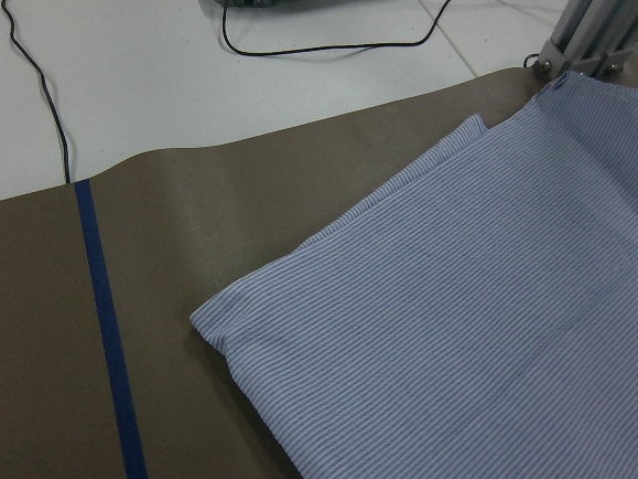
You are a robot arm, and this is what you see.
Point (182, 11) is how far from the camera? 61.1 centimetres
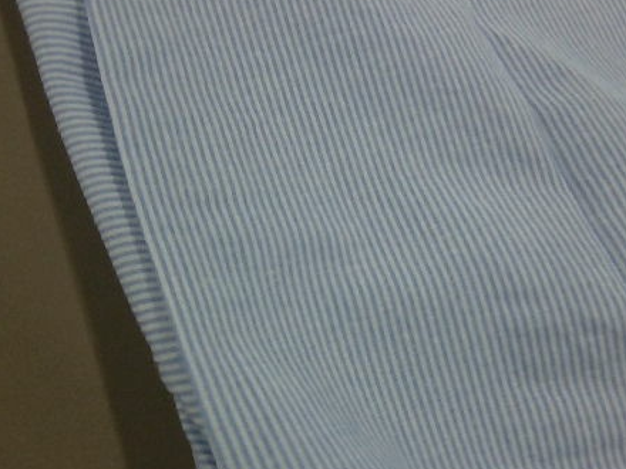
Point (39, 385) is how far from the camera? 16.4 centimetres
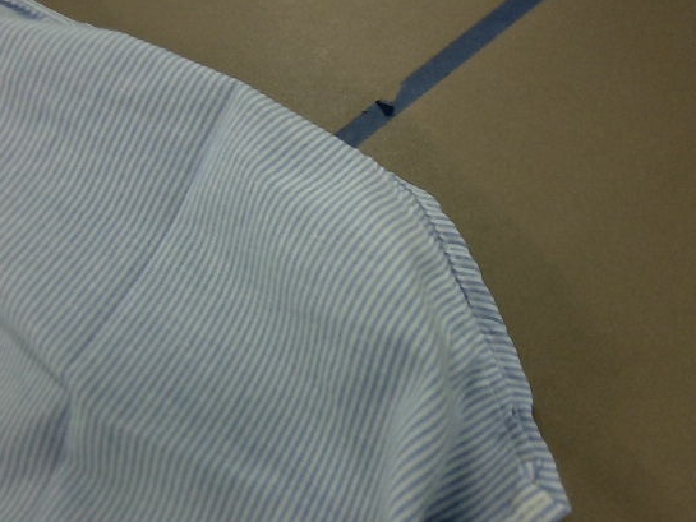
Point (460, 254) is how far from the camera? 17.9 centimetres
